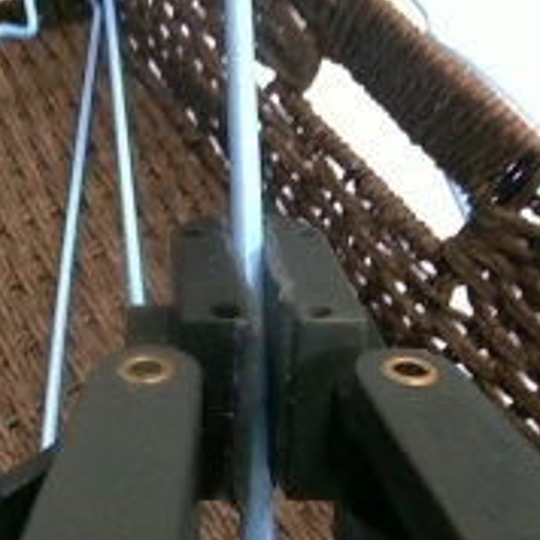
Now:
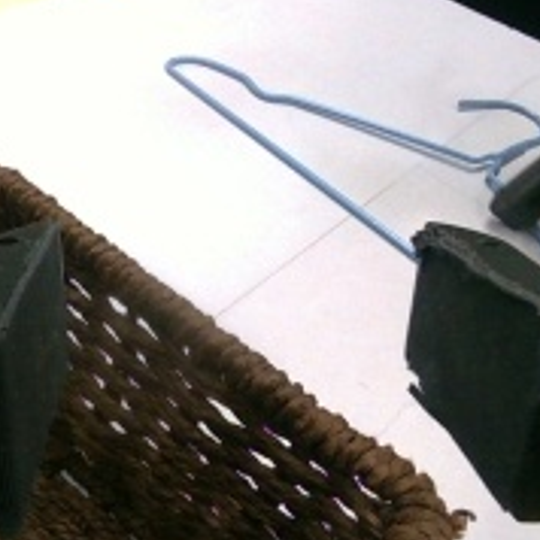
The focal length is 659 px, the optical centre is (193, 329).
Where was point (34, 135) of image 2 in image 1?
hidden
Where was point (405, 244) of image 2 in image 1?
out of view
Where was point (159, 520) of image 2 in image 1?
out of view
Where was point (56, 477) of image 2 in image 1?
hidden
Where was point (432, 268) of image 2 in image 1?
on the gripper
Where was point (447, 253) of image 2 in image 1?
on the gripper
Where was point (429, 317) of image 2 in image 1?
on the gripper
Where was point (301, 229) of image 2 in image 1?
out of view
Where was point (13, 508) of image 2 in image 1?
on the gripper
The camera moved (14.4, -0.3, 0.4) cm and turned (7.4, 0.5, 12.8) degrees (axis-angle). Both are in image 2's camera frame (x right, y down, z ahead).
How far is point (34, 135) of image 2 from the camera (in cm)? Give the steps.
Match in image 1: hidden, so can't triangulate
Depth by eye ≈ 38.2 cm
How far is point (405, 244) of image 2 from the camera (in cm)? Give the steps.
Match in image 1: out of view, so can't triangulate
Depth by eye ≈ 36.0 cm
